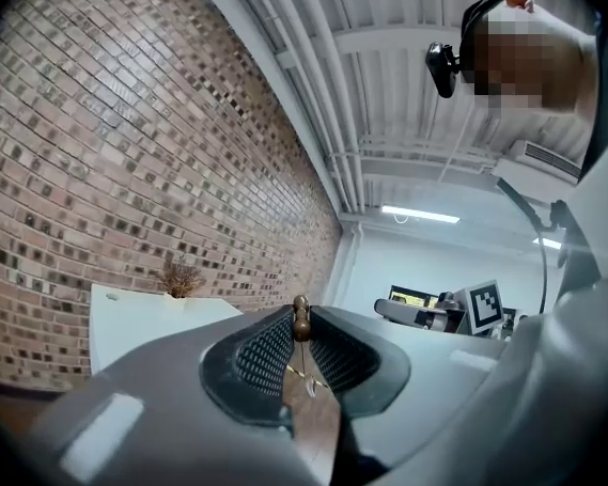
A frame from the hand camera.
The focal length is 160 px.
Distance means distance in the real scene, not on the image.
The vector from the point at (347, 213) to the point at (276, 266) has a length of 2.22 metres.
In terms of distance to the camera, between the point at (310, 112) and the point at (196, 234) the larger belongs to the point at (310, 112).
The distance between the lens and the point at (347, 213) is 3.28 metres.
